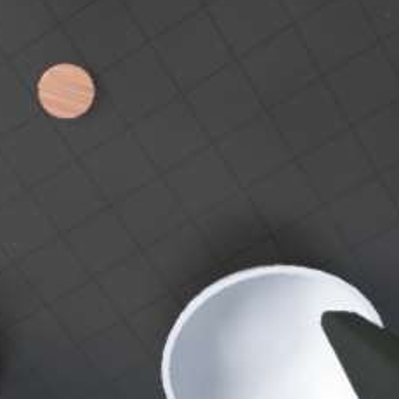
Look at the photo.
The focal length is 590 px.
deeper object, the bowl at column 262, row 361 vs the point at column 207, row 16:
The bowl at column 262, row 361
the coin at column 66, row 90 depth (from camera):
24 centimetres
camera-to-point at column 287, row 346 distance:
31 centimetres
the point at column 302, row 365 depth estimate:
31 centimetres
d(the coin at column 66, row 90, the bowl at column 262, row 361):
16 centimetres
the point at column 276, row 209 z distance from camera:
28 centimetres
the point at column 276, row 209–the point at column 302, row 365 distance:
8 centimetres
